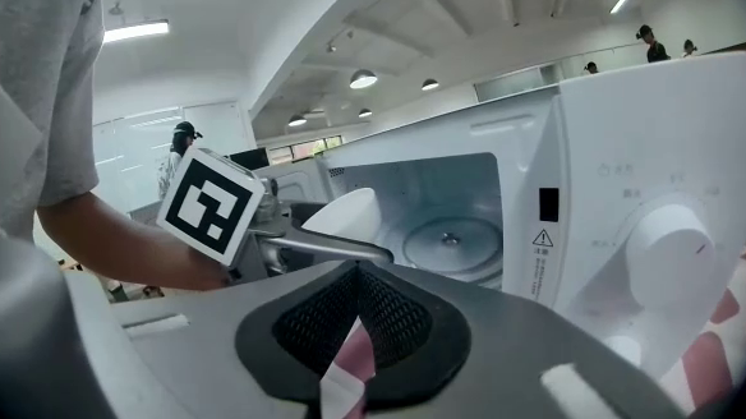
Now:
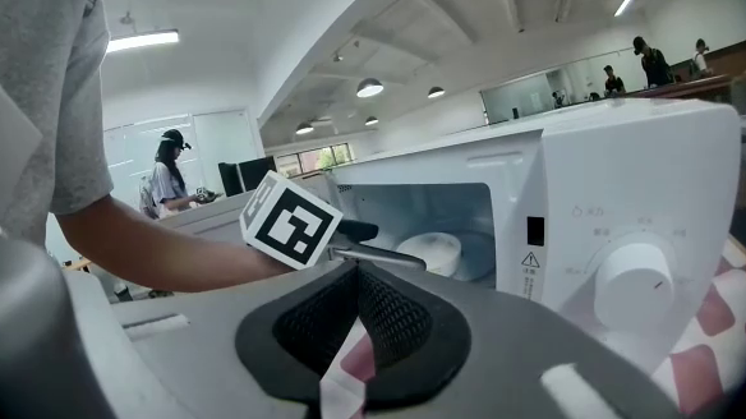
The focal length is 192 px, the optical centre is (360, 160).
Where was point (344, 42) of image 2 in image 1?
[337, 33]
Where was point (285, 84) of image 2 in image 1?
[277, 75]
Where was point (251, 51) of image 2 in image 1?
[242, 42]
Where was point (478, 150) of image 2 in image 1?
[483, 115]
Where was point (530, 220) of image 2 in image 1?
[543, 192]
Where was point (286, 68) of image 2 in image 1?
[278, 58]
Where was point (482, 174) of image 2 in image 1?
[487, 142]
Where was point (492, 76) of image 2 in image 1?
[486, 69]
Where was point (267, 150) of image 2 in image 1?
[259, 142]
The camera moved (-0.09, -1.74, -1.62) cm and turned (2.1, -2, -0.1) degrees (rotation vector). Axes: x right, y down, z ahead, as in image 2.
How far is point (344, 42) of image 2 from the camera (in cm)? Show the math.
Same point in image 1: (337, 33)
Lens distortion: too large to triangulate
Depth by eye ~ 346.2 cm
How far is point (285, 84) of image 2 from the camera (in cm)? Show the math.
Same point in image 1: (277, 75)
Lens distortion: too large to triangulate
Depth by eye ~ 233.2 cm
